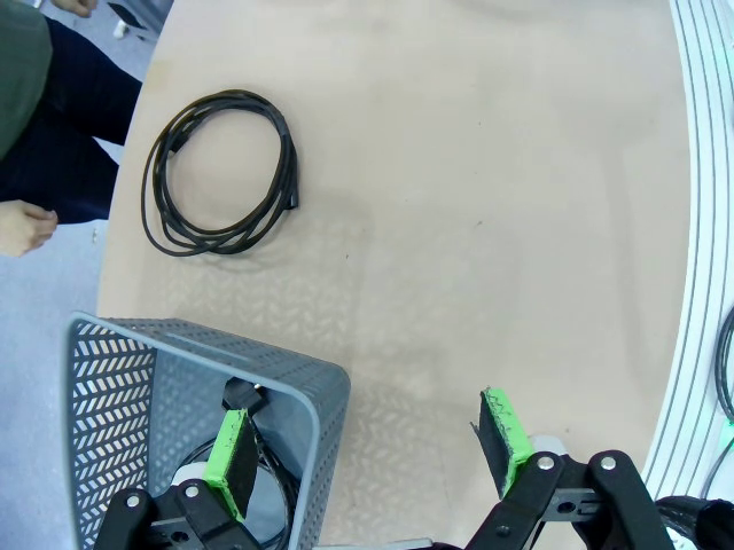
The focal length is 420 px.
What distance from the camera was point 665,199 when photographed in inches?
12.13

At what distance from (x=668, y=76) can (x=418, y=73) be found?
0.26 metres

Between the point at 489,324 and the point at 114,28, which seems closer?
the point at 489,324

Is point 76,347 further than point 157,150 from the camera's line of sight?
No

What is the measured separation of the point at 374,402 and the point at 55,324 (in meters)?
1.72

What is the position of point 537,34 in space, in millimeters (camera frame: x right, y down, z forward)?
(165, -237, 329)

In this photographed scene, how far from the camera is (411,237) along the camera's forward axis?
13.69 inches

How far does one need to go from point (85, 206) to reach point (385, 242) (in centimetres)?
67.1

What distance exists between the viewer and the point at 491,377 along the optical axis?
0.33 m

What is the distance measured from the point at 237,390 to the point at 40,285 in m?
1.75

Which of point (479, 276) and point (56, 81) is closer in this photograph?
point (479, 276)

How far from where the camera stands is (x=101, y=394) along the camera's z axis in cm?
31.0

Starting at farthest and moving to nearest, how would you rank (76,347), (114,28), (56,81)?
(114,28) > (56,81) > (76,347)

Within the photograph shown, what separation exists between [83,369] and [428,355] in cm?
29.6

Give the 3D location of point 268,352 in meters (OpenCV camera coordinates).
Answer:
(-0.080, 0.059, 0.329)

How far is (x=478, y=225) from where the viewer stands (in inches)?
13.32

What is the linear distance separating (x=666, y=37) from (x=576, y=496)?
0.47 meters

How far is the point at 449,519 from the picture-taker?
1.106 feet

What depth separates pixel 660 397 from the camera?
306 mm

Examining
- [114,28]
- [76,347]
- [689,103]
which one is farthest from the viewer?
[114,28]

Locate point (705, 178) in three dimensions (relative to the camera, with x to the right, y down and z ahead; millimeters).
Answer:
(334, -100, 301)

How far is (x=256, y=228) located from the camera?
36.7 centimetres

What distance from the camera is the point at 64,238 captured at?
1420 millimetres
